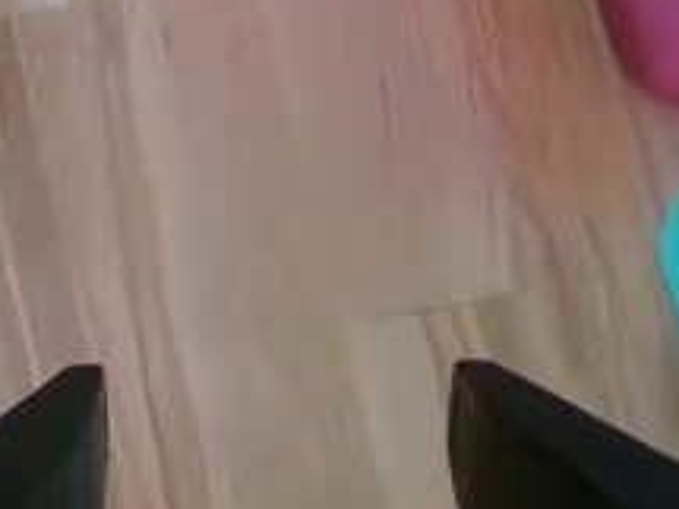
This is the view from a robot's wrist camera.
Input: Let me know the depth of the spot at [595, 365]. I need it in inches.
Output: 9.0 inches
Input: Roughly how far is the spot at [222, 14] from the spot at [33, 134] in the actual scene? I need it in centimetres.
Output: 5.3 centimetres
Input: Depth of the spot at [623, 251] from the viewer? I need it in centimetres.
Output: 23.6 centimetres
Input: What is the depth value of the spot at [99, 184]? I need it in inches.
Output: 8.8 inches
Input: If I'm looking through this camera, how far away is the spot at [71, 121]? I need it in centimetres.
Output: 22.7 centimetres
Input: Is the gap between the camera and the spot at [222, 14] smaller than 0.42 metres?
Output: Yes
